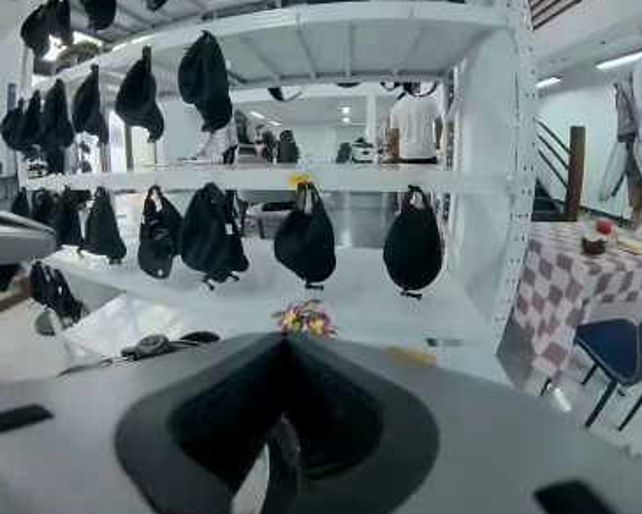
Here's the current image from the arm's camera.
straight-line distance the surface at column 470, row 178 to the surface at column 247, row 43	716 millimeters
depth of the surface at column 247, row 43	587 millimeters
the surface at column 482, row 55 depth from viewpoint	775 millimeters
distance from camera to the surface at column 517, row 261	651 millimeters
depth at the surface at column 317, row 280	738 millimeters
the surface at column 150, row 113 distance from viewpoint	559 millimeters
